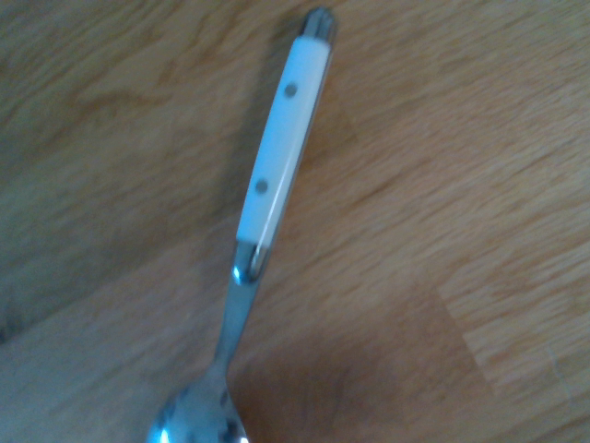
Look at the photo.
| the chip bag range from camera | not found |
| white riveted handle pixel | [277, 161] |
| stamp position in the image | stamp not visible |
| range to pixel [227, 65] | 22.4 cm |
| estimated depth of pixel [123, 419] | 21.5 cm |
